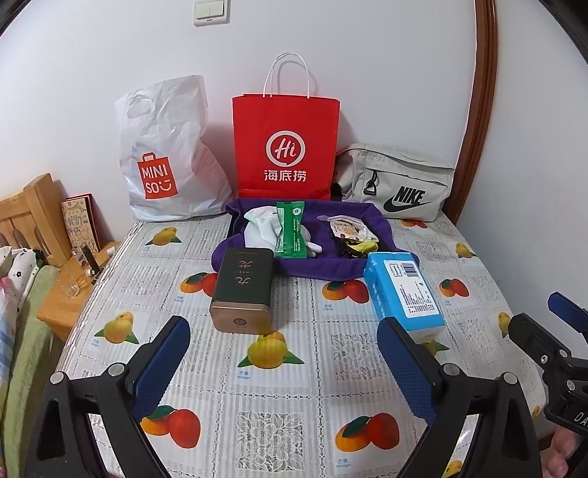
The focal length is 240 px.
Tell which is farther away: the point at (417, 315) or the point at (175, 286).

The point at (175, 286).

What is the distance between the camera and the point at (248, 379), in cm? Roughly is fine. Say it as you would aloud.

Twenty-seven centimetres.

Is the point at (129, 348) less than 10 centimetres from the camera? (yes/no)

No.

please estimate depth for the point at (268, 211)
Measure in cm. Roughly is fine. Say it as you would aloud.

Forty-six centimetres.

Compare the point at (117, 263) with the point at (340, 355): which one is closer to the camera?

The point at (340, 355).

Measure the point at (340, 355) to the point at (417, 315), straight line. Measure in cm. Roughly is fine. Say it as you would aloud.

Twelve centimetres.

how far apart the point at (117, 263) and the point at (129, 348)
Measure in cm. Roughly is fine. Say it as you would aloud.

Twenty-two centimetres.

